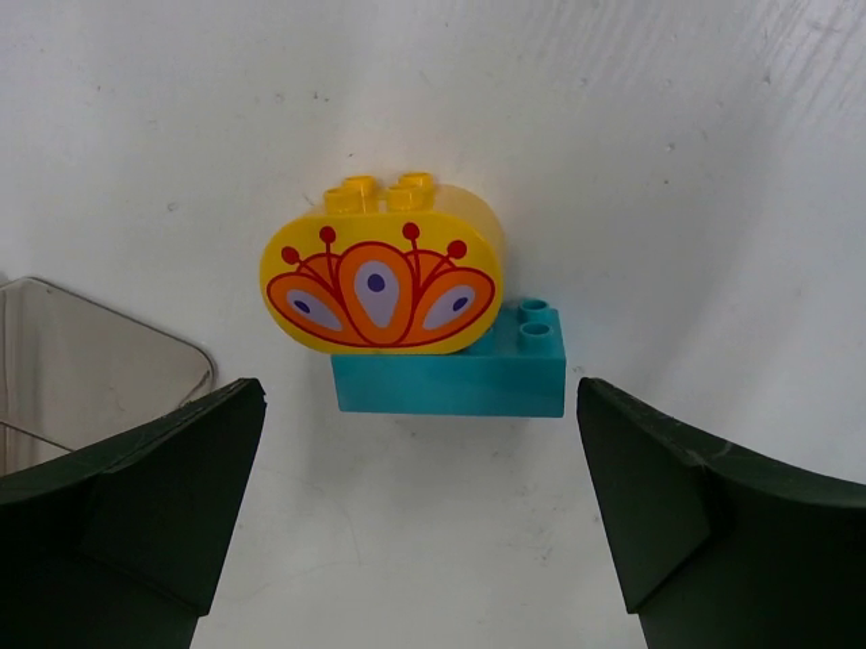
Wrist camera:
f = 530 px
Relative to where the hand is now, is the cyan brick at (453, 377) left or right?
Confirmed: right.

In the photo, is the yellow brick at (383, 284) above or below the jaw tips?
In the photo, the yellow brick at (383, 284) is above the jaw tips.

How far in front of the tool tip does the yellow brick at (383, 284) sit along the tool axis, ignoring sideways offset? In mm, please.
10 mm ahead.

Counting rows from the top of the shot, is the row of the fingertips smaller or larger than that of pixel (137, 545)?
The row number is smaller for the fingertips.

